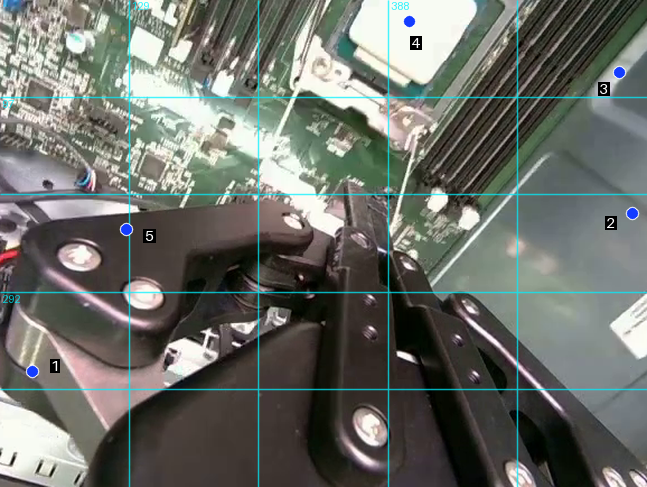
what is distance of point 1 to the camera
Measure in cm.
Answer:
From where the picture was taken, point 1 is about 7.1 cm away.
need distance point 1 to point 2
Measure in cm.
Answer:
Between point 1 and point 2, the distance is 18.6 cm.
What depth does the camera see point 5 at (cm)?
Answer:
From the viewpoint of this photo, point 5 is 8.0 cm away.
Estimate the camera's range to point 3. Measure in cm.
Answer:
The distance between the lens and point 3 is 19.9 cm.
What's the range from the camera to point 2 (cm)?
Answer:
The distance from the camera to point 2 is 16.1 cm.
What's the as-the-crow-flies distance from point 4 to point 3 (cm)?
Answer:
In the real scene, point 4 and point 3 are separated by 10.2 cm, point to point.
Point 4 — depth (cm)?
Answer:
The estimated depth of point 4 from the camera is 18.3 cm.
